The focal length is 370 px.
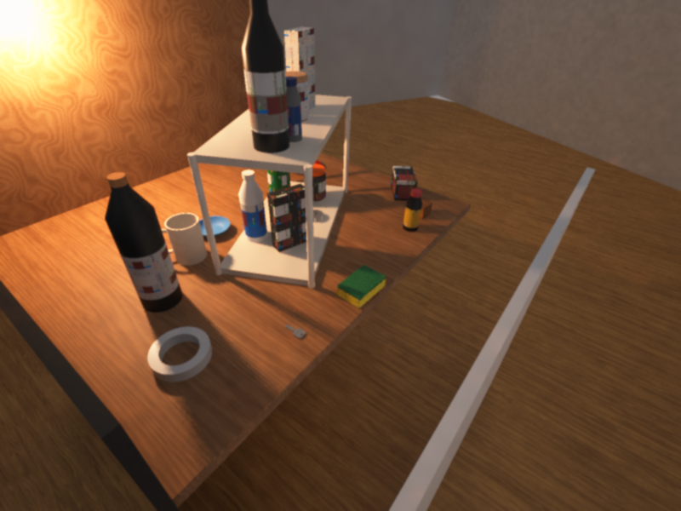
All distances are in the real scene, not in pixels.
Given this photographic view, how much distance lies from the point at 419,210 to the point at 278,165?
49.0 cm

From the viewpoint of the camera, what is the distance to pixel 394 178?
4.113 feet

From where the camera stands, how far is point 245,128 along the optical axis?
2.834 feet

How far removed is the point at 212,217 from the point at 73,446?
1.039m

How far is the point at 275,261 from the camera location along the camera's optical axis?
3.110 feet

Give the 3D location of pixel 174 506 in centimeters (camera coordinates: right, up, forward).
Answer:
(-23.8, -35.9, 52.4)

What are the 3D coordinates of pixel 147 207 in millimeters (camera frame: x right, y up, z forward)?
(-371, 93, 706)

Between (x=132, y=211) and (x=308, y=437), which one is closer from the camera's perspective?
(x=132, y=211)

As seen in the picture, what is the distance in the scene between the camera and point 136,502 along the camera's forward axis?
47.64 inches

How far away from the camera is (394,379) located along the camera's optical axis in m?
1.602

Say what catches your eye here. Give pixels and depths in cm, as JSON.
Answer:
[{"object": "sponge", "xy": [361, 285], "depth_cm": 86.2}, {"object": "bottle", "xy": [294, 110], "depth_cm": 76.1}, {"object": "box", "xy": [288, 216], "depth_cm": 93.1}]

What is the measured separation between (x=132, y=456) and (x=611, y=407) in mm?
1803

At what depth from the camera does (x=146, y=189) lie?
4.148 feet

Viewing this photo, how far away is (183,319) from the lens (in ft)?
2.646

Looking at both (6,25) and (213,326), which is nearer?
(213,326)

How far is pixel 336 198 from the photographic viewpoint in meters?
1.213

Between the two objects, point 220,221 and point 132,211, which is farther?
point 220,221

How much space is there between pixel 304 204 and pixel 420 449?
1.033m
